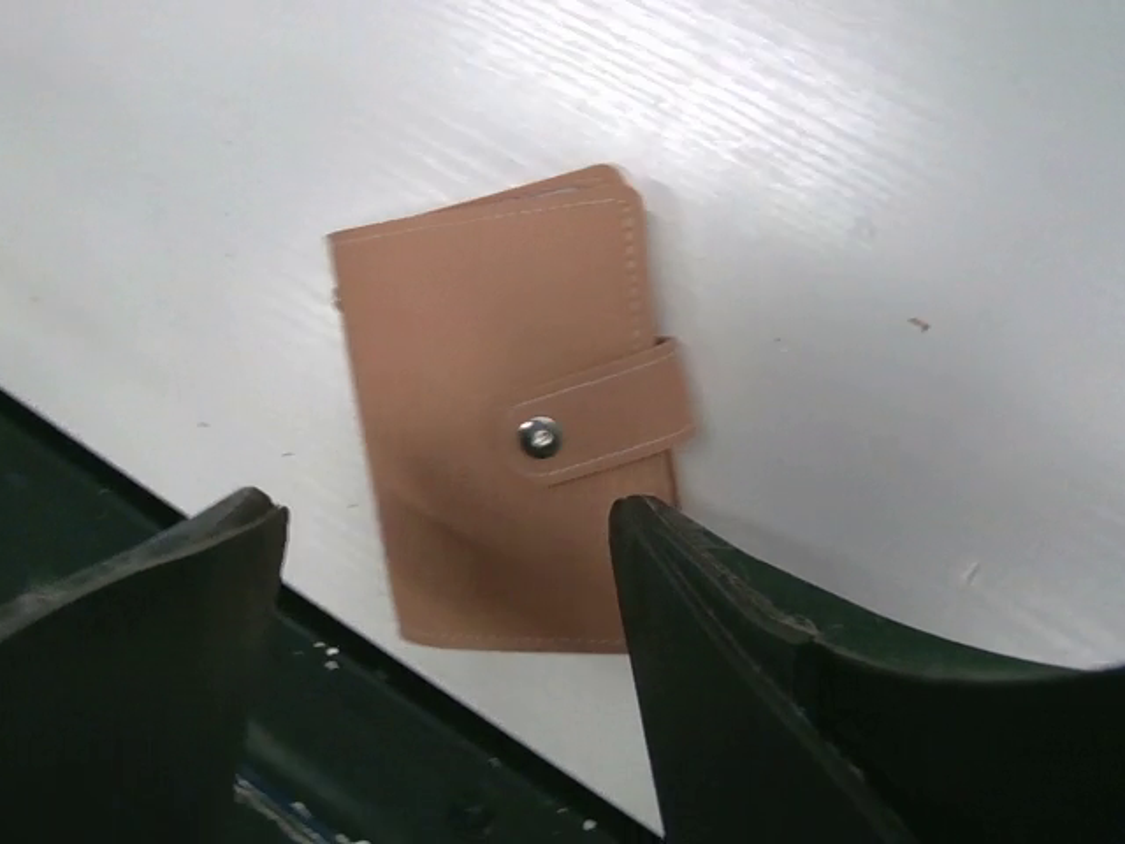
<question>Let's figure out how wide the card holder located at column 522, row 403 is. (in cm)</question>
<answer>About 7.9 cm, judging by the image.</answer>
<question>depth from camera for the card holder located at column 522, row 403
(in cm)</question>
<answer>17.6 cm, roughly.</answer>
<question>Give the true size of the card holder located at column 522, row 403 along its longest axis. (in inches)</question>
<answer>close to 4.4 in</answer>
